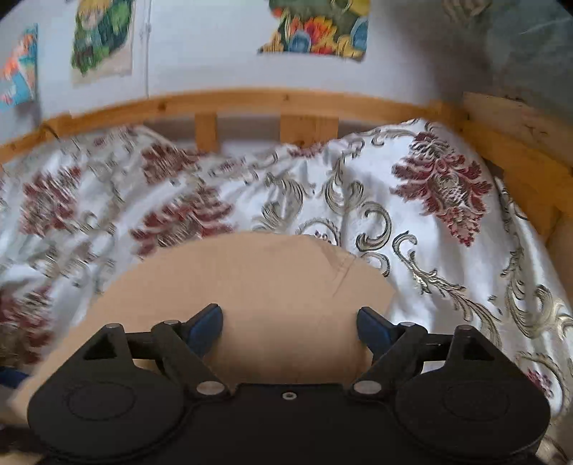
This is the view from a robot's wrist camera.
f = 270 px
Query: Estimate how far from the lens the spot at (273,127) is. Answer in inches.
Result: 20.7 in
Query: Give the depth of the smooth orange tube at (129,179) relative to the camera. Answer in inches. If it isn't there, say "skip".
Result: skip
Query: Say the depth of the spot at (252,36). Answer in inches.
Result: 17.9 in
